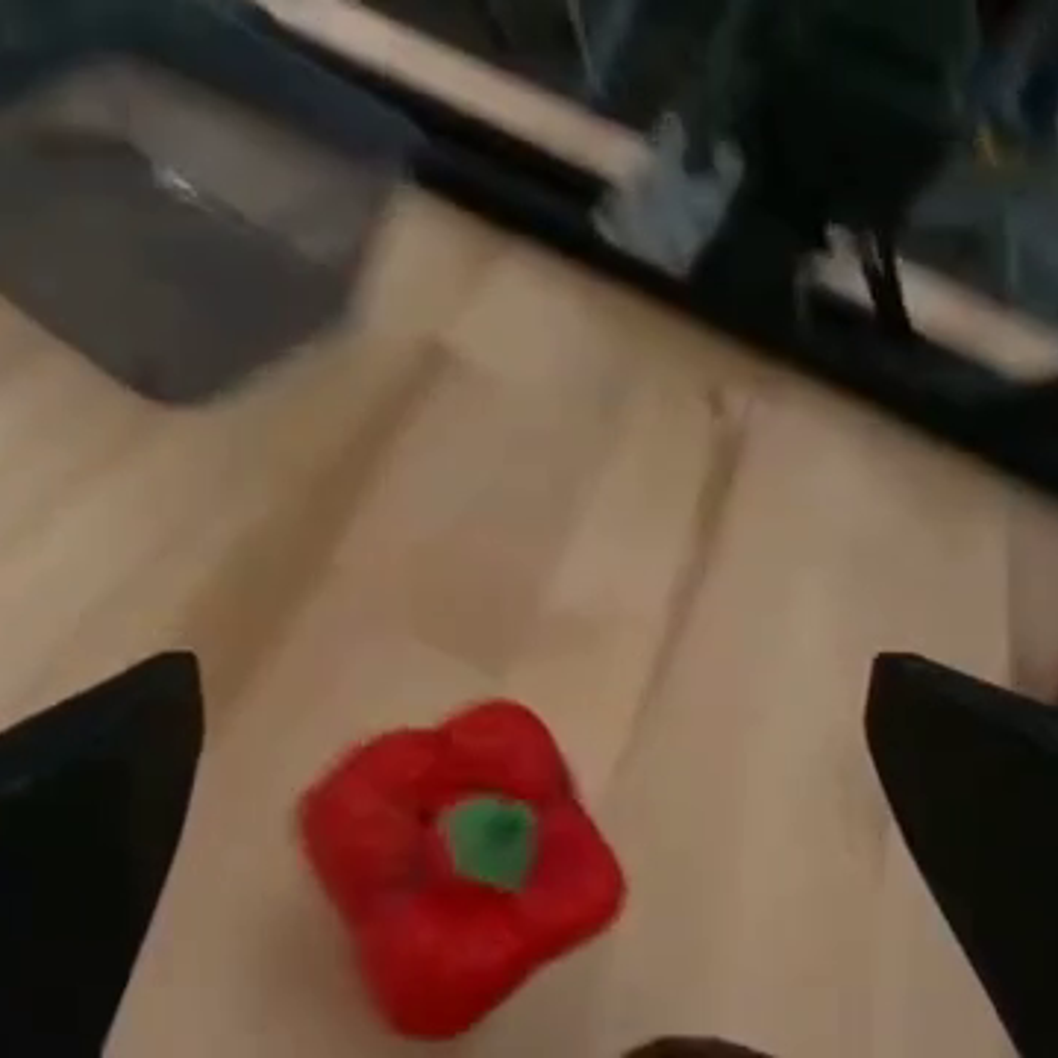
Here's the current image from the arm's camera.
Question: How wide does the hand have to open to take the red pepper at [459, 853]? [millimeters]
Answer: 56 mm.

